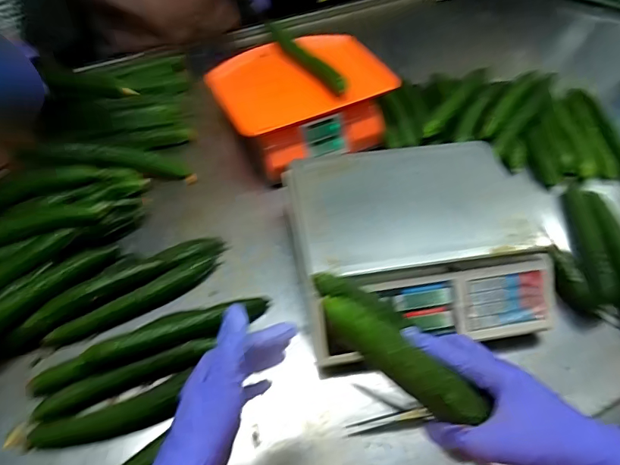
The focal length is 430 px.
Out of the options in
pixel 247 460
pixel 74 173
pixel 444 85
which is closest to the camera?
pixel 247 460

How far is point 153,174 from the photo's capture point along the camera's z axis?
0.764 m

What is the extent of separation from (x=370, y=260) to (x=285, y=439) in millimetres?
246

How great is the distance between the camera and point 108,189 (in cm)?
73.2

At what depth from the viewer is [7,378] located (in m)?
0.573

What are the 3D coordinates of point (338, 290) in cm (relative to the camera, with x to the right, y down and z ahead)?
(2.2, 4.6, 33.9)

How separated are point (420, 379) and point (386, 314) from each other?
0.178ft

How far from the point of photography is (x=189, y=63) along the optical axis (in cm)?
98.8

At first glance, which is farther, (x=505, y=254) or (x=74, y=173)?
(x=74, y=173)

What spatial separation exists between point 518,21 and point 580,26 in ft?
0.562

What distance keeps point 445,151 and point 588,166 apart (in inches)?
12.87

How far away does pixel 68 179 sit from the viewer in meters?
0.729

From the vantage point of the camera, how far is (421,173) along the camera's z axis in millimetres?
619

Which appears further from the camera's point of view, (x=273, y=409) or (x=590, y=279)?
(x=590, y=279)

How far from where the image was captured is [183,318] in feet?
1.901

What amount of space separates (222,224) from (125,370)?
0.285m

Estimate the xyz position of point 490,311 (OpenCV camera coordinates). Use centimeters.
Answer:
(24.3, 10.7, 58.1)

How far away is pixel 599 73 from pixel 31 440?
1.503 m

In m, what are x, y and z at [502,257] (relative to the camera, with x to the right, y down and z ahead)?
(0.253, 0.032, 0.565)

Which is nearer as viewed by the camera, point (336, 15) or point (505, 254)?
point (505, 254)

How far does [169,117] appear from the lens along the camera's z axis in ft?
2.862

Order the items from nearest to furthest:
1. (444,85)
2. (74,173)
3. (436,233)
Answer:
(436,233), (74,173), (444,85)

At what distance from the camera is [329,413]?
550mm
